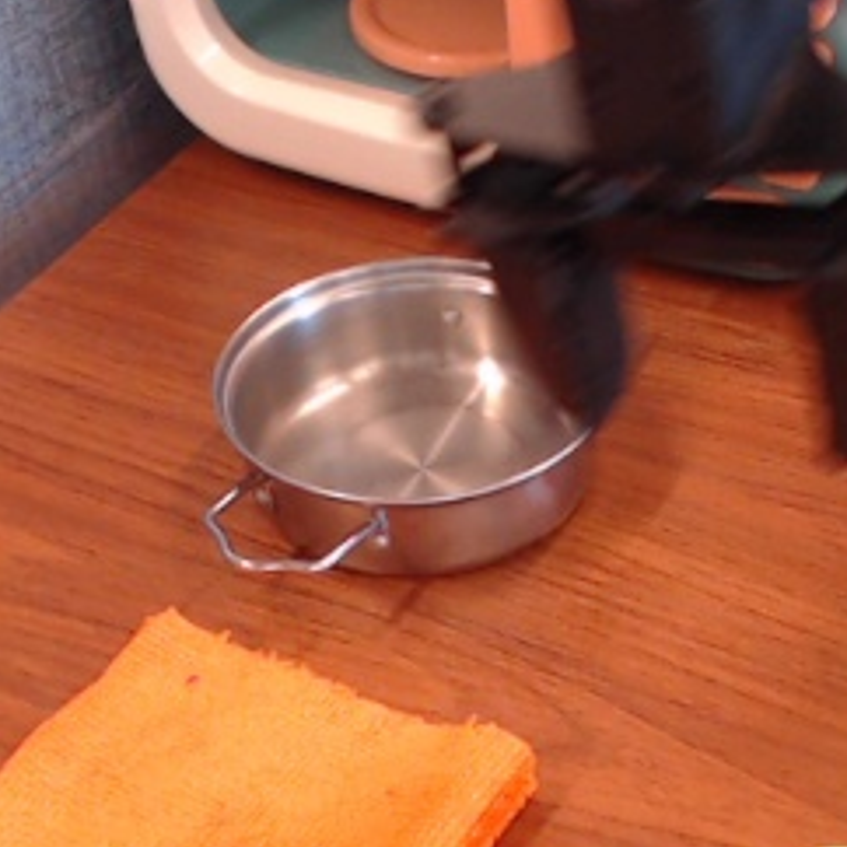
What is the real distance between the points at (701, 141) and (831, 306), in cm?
3.6
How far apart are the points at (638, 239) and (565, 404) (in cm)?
4.2
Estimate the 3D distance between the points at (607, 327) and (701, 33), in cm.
8.6
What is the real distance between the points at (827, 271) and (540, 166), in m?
0.060
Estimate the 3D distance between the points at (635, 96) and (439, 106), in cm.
4.6
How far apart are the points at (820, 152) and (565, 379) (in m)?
0.076
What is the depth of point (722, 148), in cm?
35.2
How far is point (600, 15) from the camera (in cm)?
34.0
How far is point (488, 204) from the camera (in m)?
0.383
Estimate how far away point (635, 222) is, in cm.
38.1
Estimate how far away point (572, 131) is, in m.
0.368
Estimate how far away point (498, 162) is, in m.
0.385
